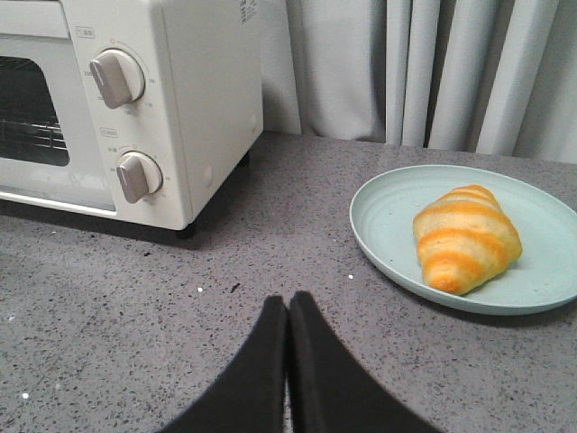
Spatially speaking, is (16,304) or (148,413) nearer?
(148,413)

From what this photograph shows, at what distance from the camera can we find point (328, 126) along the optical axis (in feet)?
2.04

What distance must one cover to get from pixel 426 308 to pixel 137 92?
0.26m

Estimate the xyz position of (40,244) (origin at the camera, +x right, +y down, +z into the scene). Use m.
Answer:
(-0.221, 0.032, 0.391)

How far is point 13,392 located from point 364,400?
284mm

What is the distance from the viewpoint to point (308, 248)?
1.279ft

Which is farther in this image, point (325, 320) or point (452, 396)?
point (452, 396)

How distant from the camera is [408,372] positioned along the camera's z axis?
28.5cm

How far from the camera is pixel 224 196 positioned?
1.509ft

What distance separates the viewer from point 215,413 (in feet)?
0.21

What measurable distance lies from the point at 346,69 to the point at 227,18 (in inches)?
8.97

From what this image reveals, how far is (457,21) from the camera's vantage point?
494mm

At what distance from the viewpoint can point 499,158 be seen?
1.752 ft

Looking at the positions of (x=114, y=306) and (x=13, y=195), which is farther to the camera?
(x=13, y=195)

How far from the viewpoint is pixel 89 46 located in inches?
11.64

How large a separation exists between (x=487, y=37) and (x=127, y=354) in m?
0.48

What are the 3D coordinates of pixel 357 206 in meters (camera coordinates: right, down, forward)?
(0.061, -0.001, 0.411)

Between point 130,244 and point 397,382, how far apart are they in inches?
9.77

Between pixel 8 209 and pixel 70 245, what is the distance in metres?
0.10

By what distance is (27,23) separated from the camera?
0.999 ft

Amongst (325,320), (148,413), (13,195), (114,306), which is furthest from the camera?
(13,195)

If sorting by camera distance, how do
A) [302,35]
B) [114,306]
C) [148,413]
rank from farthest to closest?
1. [302,35]
2. [114,306]
3. [148,413]

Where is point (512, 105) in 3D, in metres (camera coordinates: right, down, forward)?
(0.260, -0.119, 0.524)
